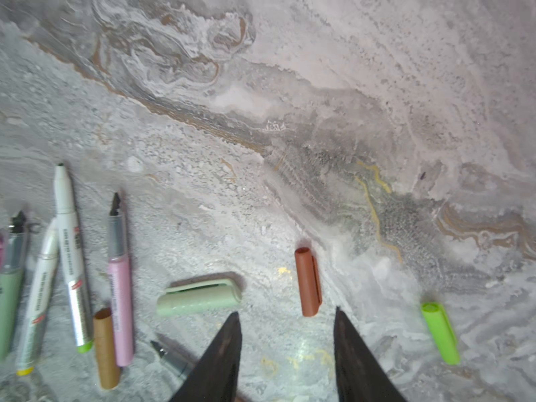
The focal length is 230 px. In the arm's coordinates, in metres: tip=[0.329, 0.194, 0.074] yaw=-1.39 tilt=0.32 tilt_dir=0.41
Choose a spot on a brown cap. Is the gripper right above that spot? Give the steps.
Brown cap: pixel (307, 282)
Going straight down, the gripper lands at: (289, 260)
Offset right in the picture ≈ 0.012 m
Offset up in the picture ≈ -0.009 m
Picture right, in the arm's axes = (cos(yaw), sin(yaw)) = (cos(-1.39), sin(-1.39)) = (0.180, -0.984)
Picture up, in the arm's axes = (-sin(yaw), cos(yaw)) = (0.984, 0.180)
Move = offset right × picture right + offset up × picture up = 0.012 × (0.180, -0.984) + (-0.009) × (0.984, 0.180) = (-0.007, -0.013) m
Goal = tip + move = (0.329, 0.194) + (-0.007, -0.013) = (0.322, 0.181) m
Distance to move = √((-0.007)² + (-0.013)²) = 0.015 m
Lined up (within 0.02 m)? 0.015 < 0.02, so yes
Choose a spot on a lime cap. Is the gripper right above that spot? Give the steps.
Lime cap: pixel (440, 332)
Going straight down, the gripper lands at: (289, 260)
Offset right in the picture ≈ 0.099 m
Offset up in the picture ≈ -0.041 m
Picture right, in the arm's axes = (cos(yaw), sin(yaw)) = (cos(-1.39), sin(-1.39)) = (0.180, -0.984)
Picture up, in the arm's axes = (-sin(yaw), cos(yaw)) = (0.984, 0.180)
Move = offset right × picture right + offset up × picture up = 0.099 × (0.180, -0.984) + (-0.041) × (0.984, 0.180) = (-0.023, -0.105) m
Goal = tip + move = (0.329, 0.194) + (-0.023, -0.105) = (0.306, 0.089) m
Distance to move = √((-0.023)² + (-0.105)²) = 0.107 m
Lined up (within 0.02 m)? 0.107 ≥ 0.02, so no
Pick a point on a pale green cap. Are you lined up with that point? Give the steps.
Pale green cap: pixel (198, 297)
Going straight down, the gripper lands at: (289, 260)
Offset right in the picture ≈ -0.061 m
Offset up in the picture ≈ -0.023 m
Picture right, in the arm's axes = (cos(yaw), sin(yaw)) = (cos(-1.39), sin(-1.39)) = (0.180, -0.984)
Picture up, in the arm's axes = (-sin(yaw), cos(yaw)) = (0.984, 0.180)
Move = offset right × picture right + offset up × picture up = -0.061 × (0.180, -0.984) + (-0.023) × (0.984, 0.180) = (-0.034, 0.056) m
Goal = tip + move = (0.329, 0.194) + (-0.034, 0.056) = (0.295, 0.250) m
Distance to move = √((-0.034)² + 0.056²) = 0.066 m
Lined up (within 0.02 m)? 0.066 ≥ 0.02, so no
